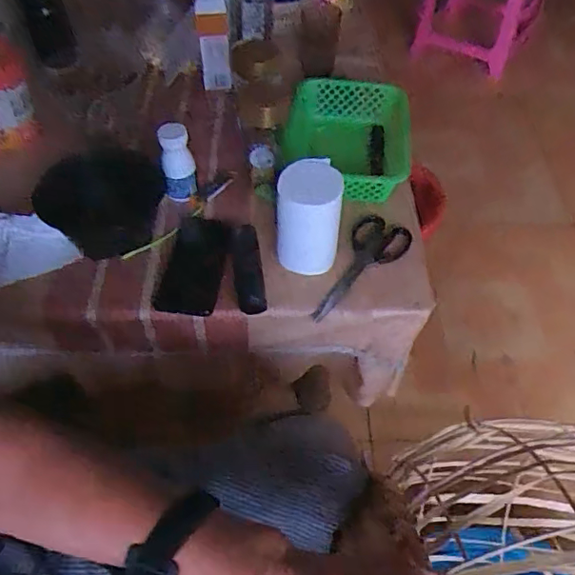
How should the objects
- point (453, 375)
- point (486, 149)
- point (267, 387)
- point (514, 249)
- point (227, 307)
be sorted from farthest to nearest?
point (486, 149) > point (514, 249) > point (453, 375) > point (267, 387) > point (227, 307)

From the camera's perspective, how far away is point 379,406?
107.4cm

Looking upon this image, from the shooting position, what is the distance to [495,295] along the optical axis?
1.23 meters

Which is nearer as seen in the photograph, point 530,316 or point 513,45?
point 530,316

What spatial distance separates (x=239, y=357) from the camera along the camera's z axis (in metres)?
0.76

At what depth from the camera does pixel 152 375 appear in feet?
2.53

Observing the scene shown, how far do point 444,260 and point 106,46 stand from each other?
2.911 ft

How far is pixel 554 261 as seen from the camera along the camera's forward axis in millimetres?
1268

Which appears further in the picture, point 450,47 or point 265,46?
point 450,47

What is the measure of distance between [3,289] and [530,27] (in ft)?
5.87

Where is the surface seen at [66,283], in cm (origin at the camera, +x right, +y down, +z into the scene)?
(-29.0, -0.6, 70.3)

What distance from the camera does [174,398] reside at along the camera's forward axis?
788 mm

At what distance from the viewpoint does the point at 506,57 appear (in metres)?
1.79

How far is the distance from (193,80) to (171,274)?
482mm

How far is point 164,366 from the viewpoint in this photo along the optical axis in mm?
764

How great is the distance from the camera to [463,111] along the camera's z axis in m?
1.68

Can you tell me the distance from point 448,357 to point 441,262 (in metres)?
0.29

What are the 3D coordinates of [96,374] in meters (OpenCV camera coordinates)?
(-0.271, 0.124, 0.762)

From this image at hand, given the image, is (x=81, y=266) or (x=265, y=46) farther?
(x=265, y=46)

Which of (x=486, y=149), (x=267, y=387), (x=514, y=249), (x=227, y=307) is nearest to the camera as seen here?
(x=227, y=307)

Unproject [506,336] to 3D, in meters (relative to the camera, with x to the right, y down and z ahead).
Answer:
(0.475, 0.106, 1.160)

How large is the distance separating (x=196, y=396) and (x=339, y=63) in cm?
129.2

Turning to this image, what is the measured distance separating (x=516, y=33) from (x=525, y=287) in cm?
101.1
